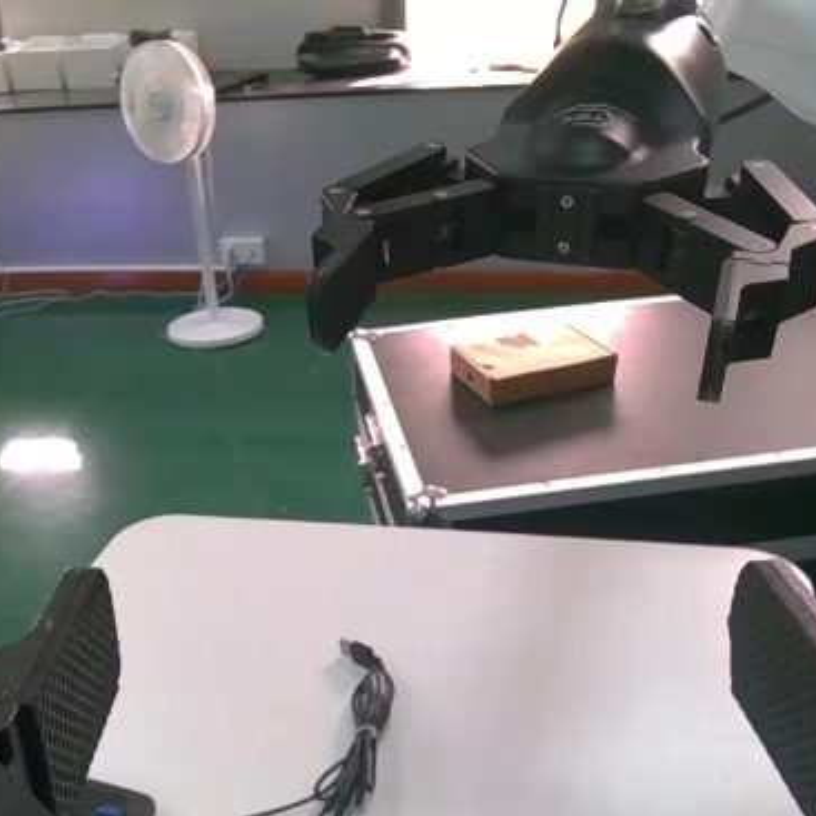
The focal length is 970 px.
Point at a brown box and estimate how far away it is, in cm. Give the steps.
Location: (532, 365)
Edge pixels: (456, 378), (612, 352)
Apparent size = √((612 − 456)² + (378 − 352)²) = 158 px
Real size ≈ 26.6 cm
Distance from the camera = focal length × real size / apparent size = 970 × 26.6 / 158 = 163.3 cm
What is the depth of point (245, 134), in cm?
320.4
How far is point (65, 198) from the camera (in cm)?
341.1
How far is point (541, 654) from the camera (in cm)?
71.3
